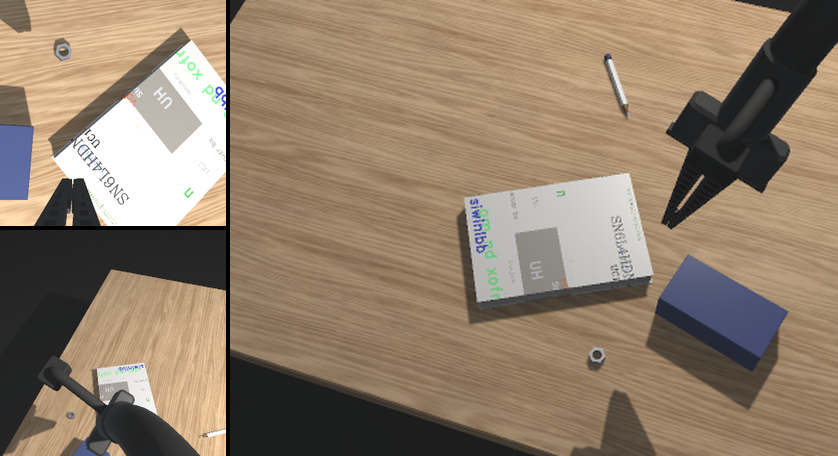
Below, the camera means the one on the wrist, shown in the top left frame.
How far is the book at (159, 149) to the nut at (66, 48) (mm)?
About 145 mm.
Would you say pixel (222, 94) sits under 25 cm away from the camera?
Nope
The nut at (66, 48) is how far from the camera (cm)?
I'd estimate 32.4 cm.
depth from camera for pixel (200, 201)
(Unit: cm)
Estimated at 36.9 cm.
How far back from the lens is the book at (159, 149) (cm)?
Depth: 33.3 cm.
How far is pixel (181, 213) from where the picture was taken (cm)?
Roughly 33.8 cm.
